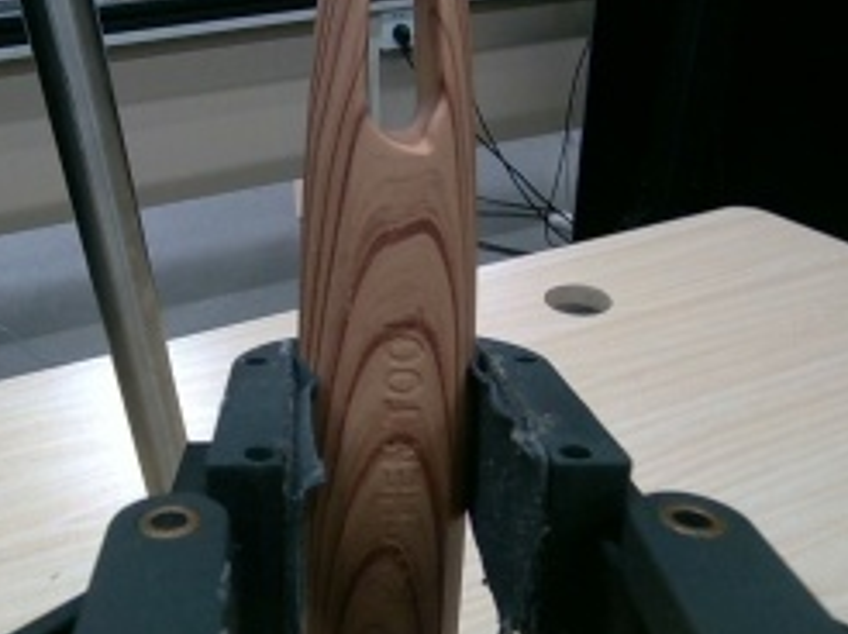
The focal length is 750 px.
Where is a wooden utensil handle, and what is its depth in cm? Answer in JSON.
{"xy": [391, 366], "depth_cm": 9.7}
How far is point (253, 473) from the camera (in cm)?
7.6
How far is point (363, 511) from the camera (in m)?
0.101
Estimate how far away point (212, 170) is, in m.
1.602
